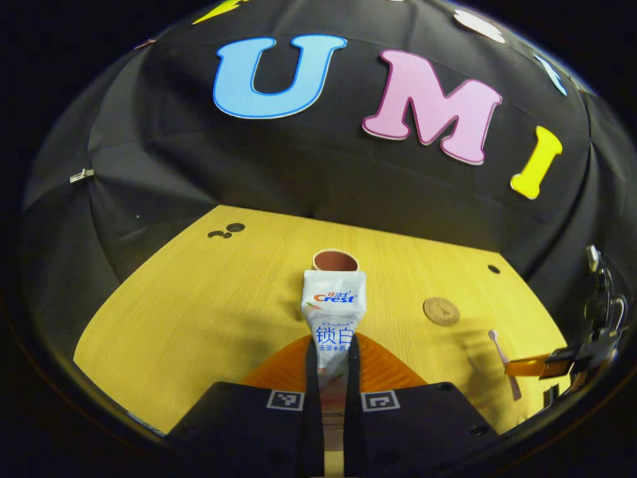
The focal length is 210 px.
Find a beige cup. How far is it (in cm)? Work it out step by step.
Pixel: (335, 261)
Edges: (313, 259), (356, 261)
Apparent span = sqrt((356 - 313)^2 + (261 - 259)^2) = 43 px
True span ≈ 7.1 cm
Distance = focal length * true span / apparent span = 210 * 7.1 / 43 = 34.7 cm
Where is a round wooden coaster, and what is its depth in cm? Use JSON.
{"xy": [440, 311], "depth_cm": 37.5}
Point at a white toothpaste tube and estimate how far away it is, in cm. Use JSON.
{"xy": [333, 312], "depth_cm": 13.0}
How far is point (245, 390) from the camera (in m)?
0.060
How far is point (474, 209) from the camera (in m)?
0.549
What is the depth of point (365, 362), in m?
0.097
